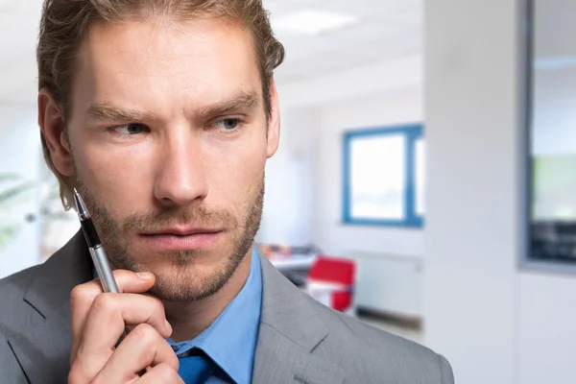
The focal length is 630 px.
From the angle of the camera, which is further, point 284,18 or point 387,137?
point 387,137

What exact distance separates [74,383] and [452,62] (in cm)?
269

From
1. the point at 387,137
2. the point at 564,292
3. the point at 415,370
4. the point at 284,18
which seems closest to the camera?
the point at 415,370

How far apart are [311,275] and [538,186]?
4.35 meters

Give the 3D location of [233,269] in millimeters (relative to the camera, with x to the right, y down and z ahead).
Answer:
(-78, 111, 906)

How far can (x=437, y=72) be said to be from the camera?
3.11 m

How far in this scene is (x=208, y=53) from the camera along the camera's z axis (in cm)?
89

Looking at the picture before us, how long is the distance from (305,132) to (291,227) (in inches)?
51.8

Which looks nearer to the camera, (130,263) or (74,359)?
(74,359)

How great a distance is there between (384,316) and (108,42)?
7010 millimetres

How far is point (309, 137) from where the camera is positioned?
8.66 metres

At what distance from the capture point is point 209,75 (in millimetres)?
881

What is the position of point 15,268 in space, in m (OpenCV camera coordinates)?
(-4.08, 1.14, 9.46)

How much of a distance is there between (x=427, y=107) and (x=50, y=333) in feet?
8.29

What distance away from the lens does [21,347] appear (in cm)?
93

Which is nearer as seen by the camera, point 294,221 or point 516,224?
point 516,224

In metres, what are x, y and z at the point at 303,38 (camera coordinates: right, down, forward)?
(0.15, -1.46, 6.02)

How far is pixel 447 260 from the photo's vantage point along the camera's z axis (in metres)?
3.07

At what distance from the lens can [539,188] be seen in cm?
281

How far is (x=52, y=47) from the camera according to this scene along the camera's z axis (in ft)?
3.28

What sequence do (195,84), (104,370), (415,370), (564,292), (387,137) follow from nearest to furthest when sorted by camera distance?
1. (104,370)
2. (195,84)
3. (415,370)
4. (564,292)
5. (387,137)

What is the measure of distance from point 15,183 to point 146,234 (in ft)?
31.3

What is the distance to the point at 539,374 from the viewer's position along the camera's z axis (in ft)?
9.04
